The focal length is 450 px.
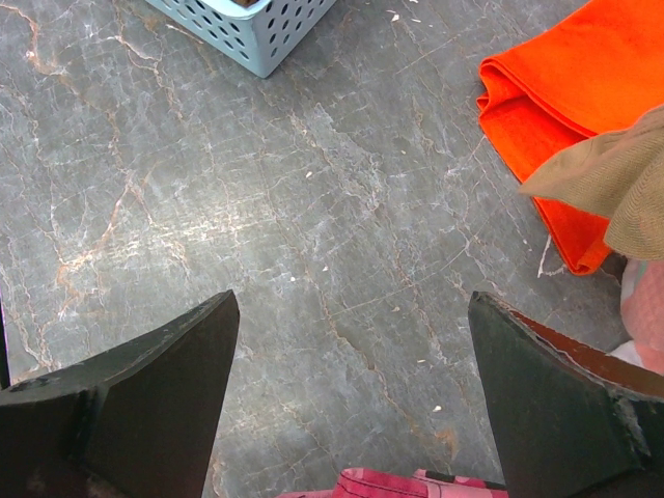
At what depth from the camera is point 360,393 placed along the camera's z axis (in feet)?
0.991

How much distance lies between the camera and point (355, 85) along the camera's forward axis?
35.6cm

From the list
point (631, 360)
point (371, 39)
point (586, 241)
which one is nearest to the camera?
point (631, 360)

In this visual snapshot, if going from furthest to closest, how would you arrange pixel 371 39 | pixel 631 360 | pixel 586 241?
pixel 371 39
pixel 586 241
pixel 631 360

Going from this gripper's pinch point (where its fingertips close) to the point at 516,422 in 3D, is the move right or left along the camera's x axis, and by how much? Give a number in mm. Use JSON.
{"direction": "right", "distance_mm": 37}

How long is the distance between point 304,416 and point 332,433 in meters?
0.021

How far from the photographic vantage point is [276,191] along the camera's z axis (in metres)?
0.334

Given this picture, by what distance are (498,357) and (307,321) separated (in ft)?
0.675

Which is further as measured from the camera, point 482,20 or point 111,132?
point 482,20

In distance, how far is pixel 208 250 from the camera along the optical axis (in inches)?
12.71

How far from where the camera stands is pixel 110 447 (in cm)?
7.5

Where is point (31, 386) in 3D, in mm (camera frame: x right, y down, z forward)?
(-51, 23, 79)

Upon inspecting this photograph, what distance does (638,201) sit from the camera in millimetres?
168

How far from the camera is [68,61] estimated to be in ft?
1.167

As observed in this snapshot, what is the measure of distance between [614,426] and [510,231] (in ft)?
0.937

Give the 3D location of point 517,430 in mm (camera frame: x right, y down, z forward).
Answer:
(44, 43, 104)

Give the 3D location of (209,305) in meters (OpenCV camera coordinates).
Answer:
(-0.035, 0.016, 0.130)

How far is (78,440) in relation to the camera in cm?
6.7

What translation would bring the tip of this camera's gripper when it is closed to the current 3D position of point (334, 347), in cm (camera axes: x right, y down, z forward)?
(-0.5, 5.0, 16.0)

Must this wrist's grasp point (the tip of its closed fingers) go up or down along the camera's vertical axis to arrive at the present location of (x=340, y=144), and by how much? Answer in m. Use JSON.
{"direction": "up", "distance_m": 0.097}

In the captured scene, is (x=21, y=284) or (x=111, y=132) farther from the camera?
(x=111, y=132)

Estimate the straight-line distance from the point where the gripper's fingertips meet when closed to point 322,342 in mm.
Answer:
167

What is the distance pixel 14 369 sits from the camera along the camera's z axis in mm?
302

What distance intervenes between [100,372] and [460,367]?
10.46 inches

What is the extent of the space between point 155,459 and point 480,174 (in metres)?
0.308

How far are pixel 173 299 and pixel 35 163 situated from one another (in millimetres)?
145
